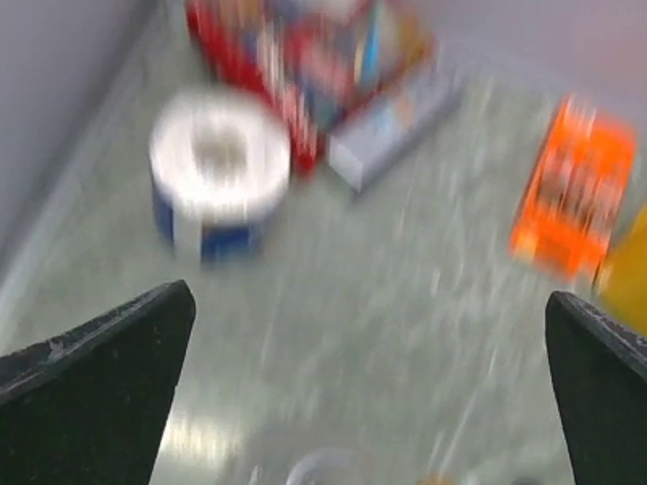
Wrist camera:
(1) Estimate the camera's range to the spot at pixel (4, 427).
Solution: Roughly 3.3 in
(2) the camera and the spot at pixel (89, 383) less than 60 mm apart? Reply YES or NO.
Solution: NO
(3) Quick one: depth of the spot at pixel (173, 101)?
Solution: Roughly 24.7 in
